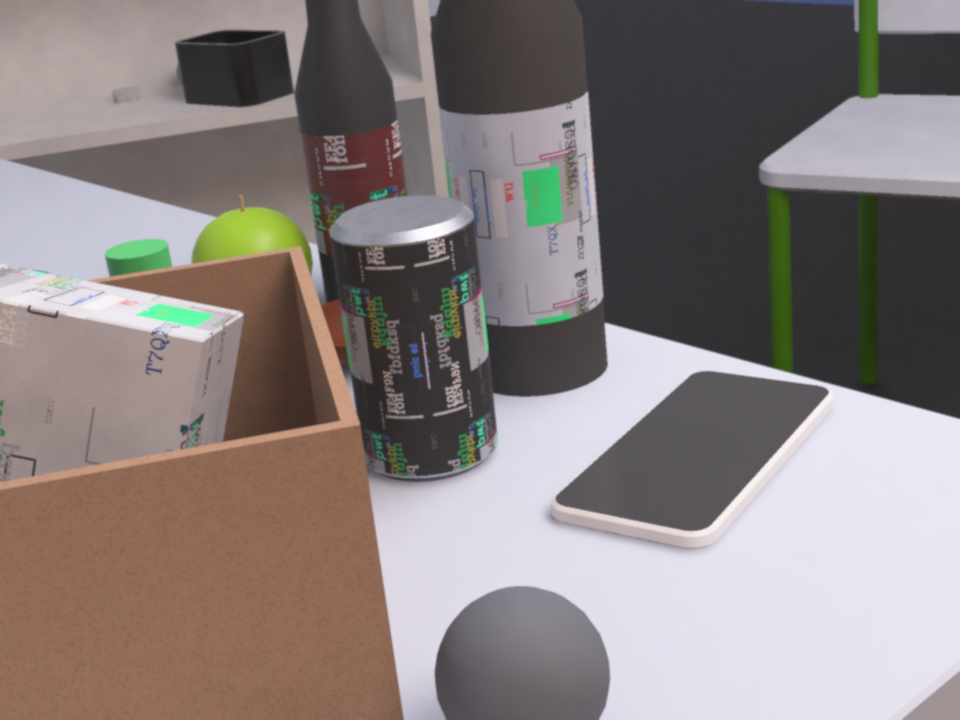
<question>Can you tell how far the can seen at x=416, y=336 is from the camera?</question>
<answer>63.3 centimeters</answer>
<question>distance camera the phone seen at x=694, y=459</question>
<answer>63.9 centimeters</answer>
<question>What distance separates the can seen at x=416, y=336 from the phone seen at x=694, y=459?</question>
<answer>13.7 centimeters</answer>
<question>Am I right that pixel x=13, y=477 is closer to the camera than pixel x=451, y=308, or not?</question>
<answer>yes</answer>
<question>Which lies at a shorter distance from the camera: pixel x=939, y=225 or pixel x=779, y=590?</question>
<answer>pixel x=779, y=590</answer>
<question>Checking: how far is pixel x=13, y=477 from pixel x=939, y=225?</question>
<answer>274.2 centimeters</answer>
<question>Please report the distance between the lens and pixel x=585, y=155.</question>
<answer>71.4 centimeters</answer>
